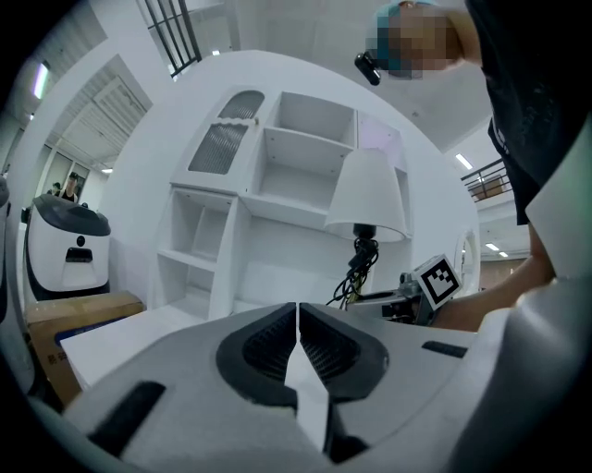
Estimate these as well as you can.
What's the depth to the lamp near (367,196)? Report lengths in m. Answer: 0.208 m
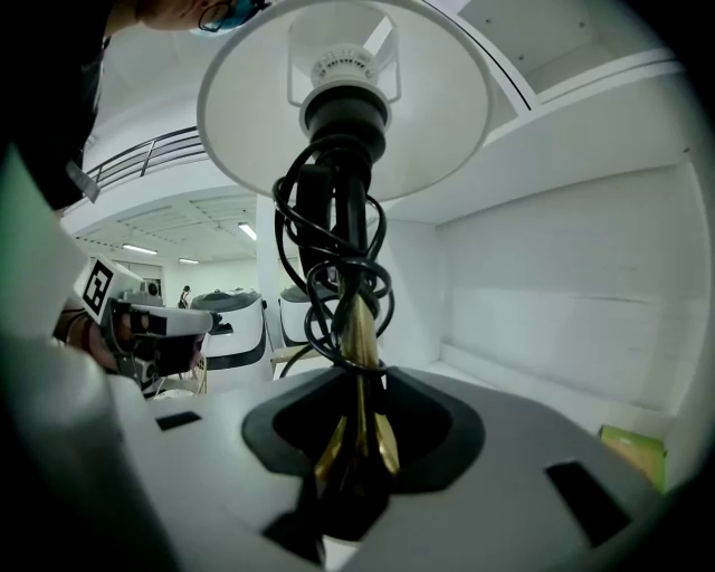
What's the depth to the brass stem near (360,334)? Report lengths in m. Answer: 0.100 m
